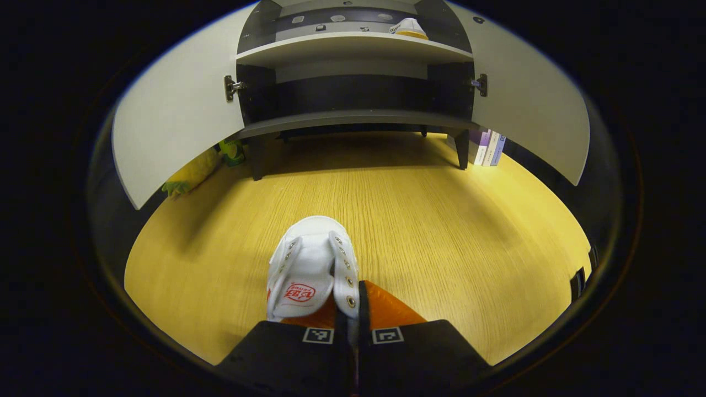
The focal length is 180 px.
What is the distance between point (322,166) and point (320,284), measured point to point? Use millimetres. Just the number.
314
Please report the distance between the lens and point (396,134). Use millimetres. Just the number.
546
depth of point (259,277)
Use millimetres. Just the number.
173
What's the depth of point (320,284) in this frame? Use millimetres. Just the number.
112
Point (322,166) or point (373,321): which one is nearer the camera?
point (373,321)
